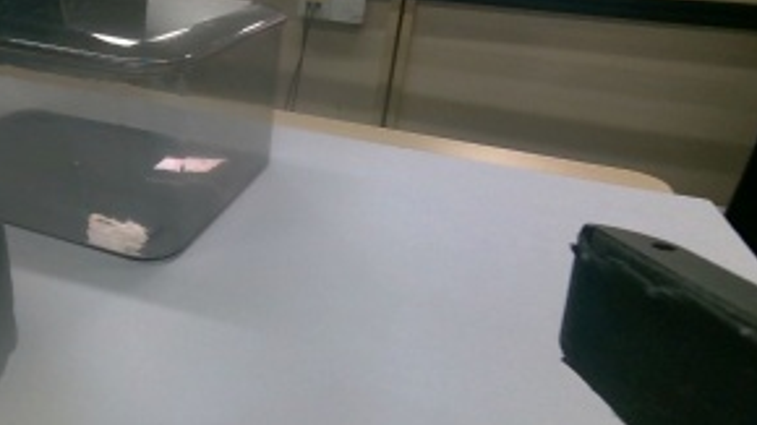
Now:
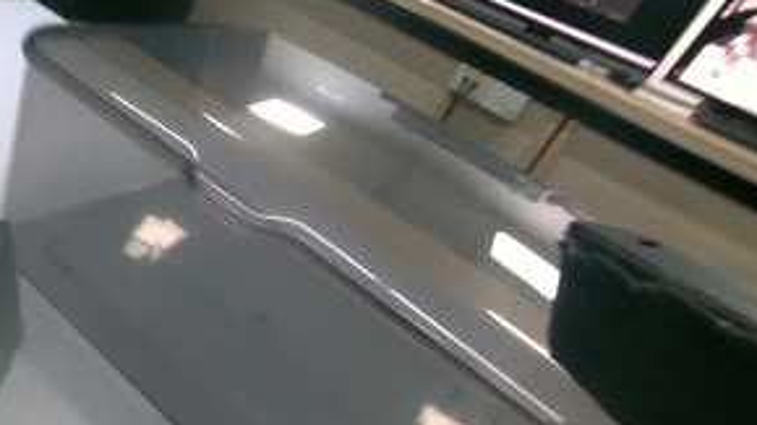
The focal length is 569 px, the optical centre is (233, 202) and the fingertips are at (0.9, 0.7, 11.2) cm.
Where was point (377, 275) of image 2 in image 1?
[35, 41]
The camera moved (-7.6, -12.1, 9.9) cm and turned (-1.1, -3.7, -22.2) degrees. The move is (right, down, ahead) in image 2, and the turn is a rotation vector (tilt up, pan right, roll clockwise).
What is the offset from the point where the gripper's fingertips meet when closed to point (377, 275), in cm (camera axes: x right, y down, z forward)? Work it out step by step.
In image 1: (35, 41)
Lens distortion: small
Corrected for the turn = (35, 41) rotated by (1.1, 3.7, 22.2) degrees = (149, -23)
Shift in y = -23 − 275 = -298 px
Pixels from centre = -23 − 202 = -225 px
Depth = (focal length × move down − pixels from centre × move ahead) / shift = (569 × (-12.1) − (-225) × 9.9) / (-298) = (-6884.9 − (-2227.5)) / (-298) = -4657.4 / (-298) = 15.6 cm
Right of the camera = (x − centre x) × depth / focal length = (377 − 233) × 15.6 / 569 = 3.9 cm
Down from the camera = (y − centre y) × depth / focal length = (275 − 202) × 15.6 / 569 = 2.0 cm
From the fingertips = (right, down, depth) − fingertips = (3.9, 2.0, 15.6) − (0.9, 0.7, 11.2) = (3.0, 1.3, 4.4) cm
Between the fingers? no
